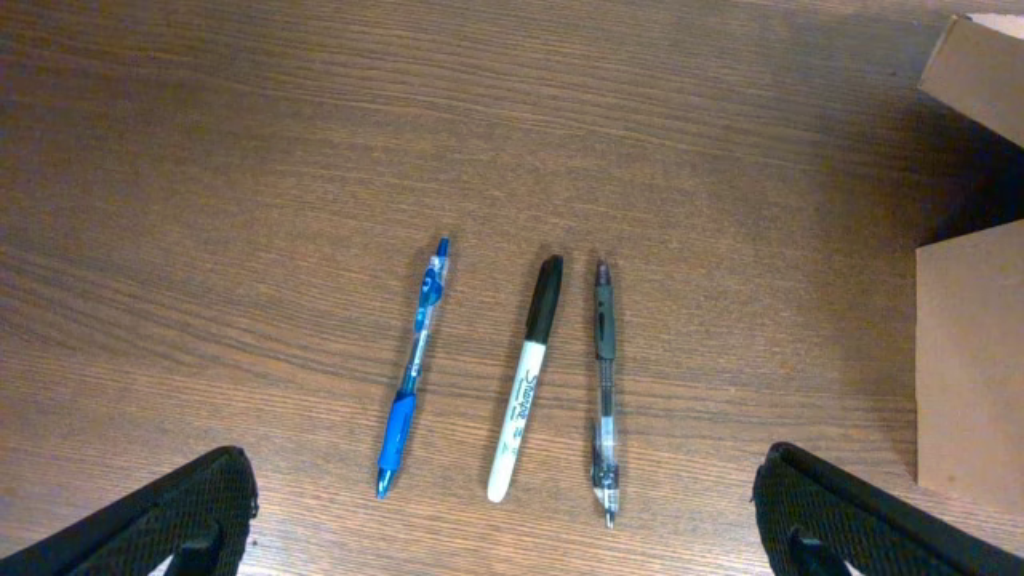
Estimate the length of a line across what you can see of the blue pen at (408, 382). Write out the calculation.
True size ≈ 14.5 cm
Endpoints: (380, 498), (445, 237)
Apparent size = √((445 - 380)² + (498 - 237)²) = 269 px
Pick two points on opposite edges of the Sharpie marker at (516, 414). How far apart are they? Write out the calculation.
True size ≈ 13.5 cm
Endpoints: (496, 501), (555, 256)
Apparent size = √((555 - 496)² + (501 - 256)²) = 252 px
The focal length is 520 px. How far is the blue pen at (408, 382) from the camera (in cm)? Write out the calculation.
Depth = focal length · true size / apparent size = 520 · 14.5 / 269 = 28.0 cm
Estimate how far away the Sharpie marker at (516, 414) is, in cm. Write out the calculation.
Depth = focal length · true size / apparent size = 520 · 13.5 / 252 = 27.9 cm
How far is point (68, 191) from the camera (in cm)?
30.6
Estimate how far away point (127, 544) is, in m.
0.065
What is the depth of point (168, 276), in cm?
29.8
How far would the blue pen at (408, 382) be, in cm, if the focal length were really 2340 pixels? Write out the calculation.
Depth = focal length · true size / apparent size = 2340 · 14.5 / 269 = 126.1 cm
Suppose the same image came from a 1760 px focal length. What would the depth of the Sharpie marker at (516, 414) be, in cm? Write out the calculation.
Depth = focal length · true size / apparent size = 1760 · 13.5 / 252 = 94.3 cm
